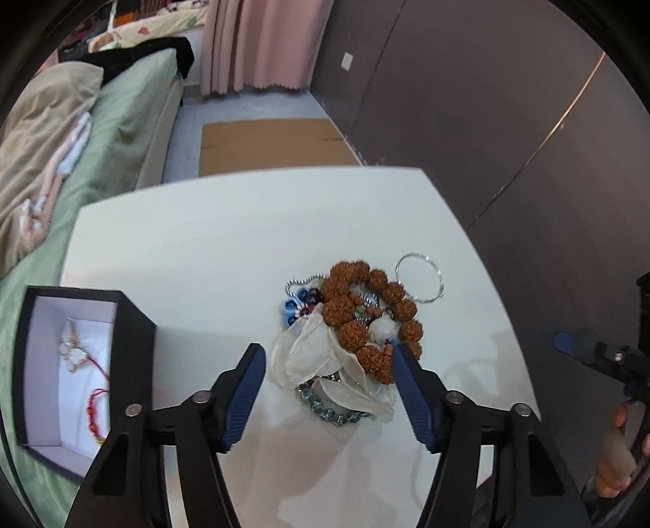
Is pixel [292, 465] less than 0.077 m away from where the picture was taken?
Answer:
No.
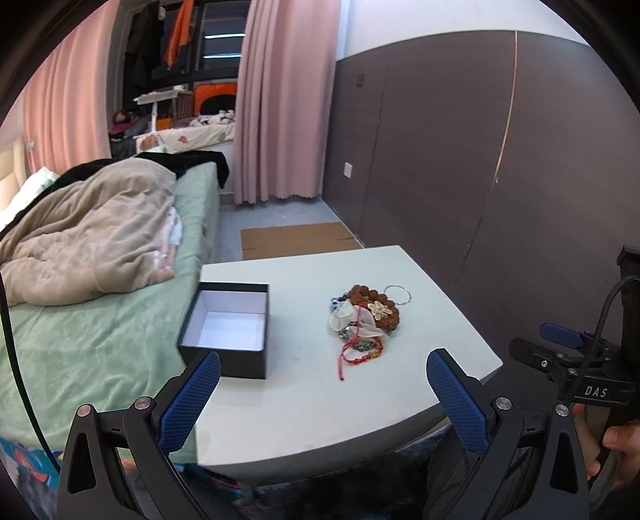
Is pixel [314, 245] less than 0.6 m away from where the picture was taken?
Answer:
No.
